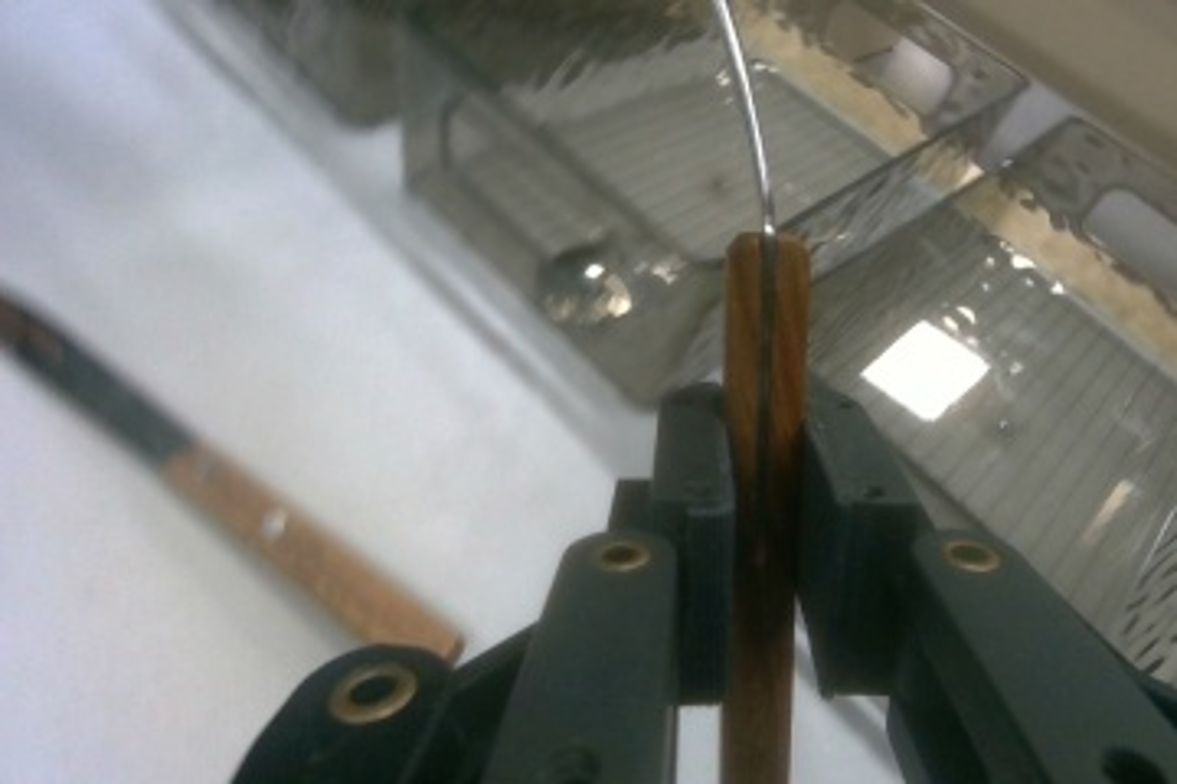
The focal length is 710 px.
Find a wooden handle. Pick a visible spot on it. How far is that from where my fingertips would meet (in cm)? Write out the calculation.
Where the fingertips would meet: pixel (747, 446), depth ≈ 11.2 cm
Wooden handle: pixel (377, 612), depth ≈ 19.0 cm
Forward = object depth - fingertip depth = 19.0 - 11.2 = 7.8 cm
Right of the fingertips ≈ -9.3 cm
Down from the fingertips ≈ 5.0 cm
Distance = √(forward² + right² + down²) = √(7.8² + (-9.3)² + 5.0²) = 13.1 cm
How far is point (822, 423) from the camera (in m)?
0.093
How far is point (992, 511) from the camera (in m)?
0.281
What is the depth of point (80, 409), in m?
0.208
